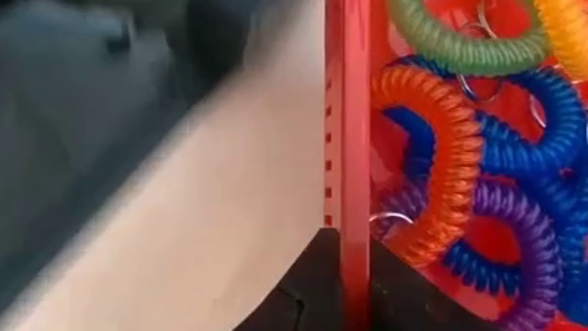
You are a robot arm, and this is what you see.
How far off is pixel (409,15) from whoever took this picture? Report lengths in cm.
15.2

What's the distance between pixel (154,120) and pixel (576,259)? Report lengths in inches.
6.1

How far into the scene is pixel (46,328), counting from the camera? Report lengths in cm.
16.3

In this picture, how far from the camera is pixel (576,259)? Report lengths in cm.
15.1

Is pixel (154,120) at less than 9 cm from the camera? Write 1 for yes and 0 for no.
0

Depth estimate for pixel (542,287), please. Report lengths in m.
0.146

